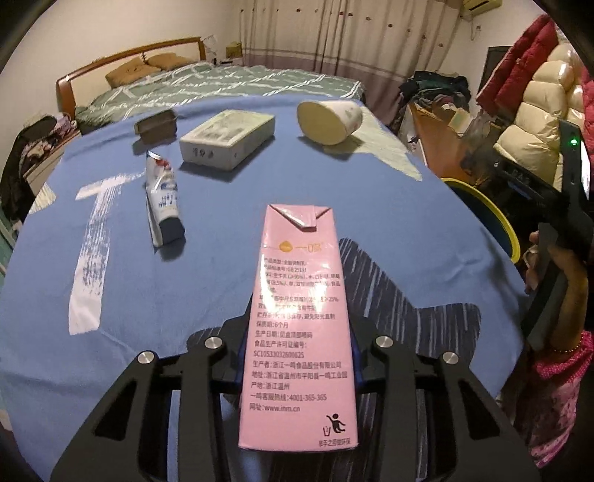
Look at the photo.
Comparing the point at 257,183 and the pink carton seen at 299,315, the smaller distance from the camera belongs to the pink carton seen at 299,315.
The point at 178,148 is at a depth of 25.9 centimetres.
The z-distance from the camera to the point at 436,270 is 17.4 centimetres.
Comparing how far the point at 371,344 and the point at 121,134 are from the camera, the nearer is the point at 371,344.
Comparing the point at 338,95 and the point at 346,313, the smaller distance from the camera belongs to the point at 346,313.
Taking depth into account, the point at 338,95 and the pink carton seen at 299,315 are 145.1 centimetres apart.
